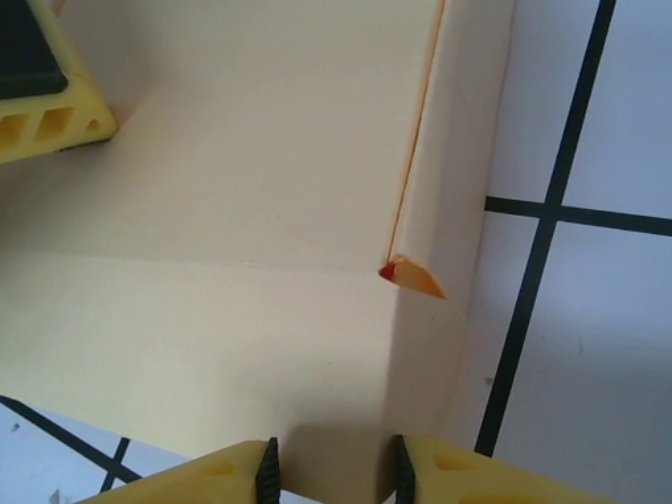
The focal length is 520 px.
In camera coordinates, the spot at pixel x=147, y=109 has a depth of 14 cm.
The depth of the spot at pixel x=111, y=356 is 12 cm.
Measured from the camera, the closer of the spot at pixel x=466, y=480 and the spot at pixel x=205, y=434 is the spot at pixel x=466, y=480.
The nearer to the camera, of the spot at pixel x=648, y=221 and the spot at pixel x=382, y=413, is the spot at pixel x=382, y=413.
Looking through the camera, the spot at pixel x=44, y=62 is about 11 cm away.
